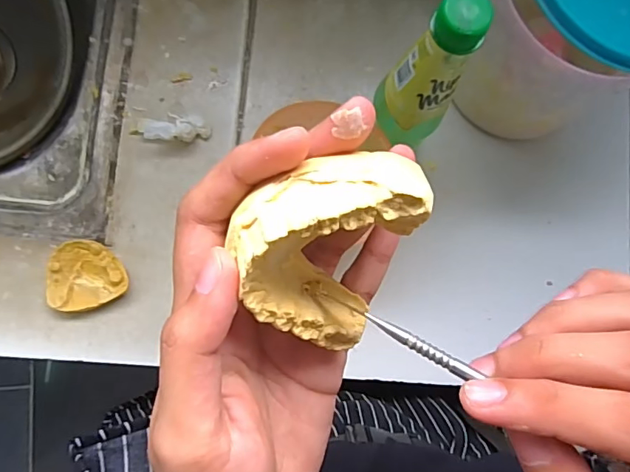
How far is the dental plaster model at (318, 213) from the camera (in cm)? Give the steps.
Opposite edges: (394, 151), (290, 334)
Real size ~ 6.6 cm
Apparent size = sqrt((394 - 290)**2 + (334 - 151)**2) = 210 px
Focal length ~ 500 px
Distance from the camera = focal length * real size / apparent size = 500 * 6.6 / 210 = 15.7 cm
